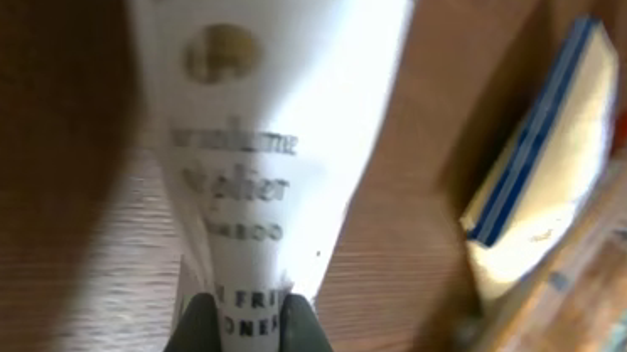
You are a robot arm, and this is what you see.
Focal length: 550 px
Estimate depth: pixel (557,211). 28.1 centimetres.
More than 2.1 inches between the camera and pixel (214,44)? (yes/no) Yes.
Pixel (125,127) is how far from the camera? 13.3 centimetres.
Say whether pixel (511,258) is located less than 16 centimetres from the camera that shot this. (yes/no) No.
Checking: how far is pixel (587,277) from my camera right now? 34.9 centimetres.
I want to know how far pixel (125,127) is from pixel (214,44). 6.7 centimetres.
